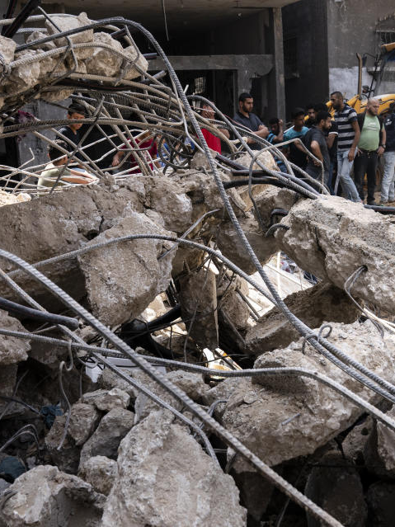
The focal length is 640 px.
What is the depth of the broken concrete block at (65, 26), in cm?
323.3
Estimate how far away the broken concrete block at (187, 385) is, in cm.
284.8
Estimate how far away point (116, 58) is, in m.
3.46
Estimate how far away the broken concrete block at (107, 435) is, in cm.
256.8
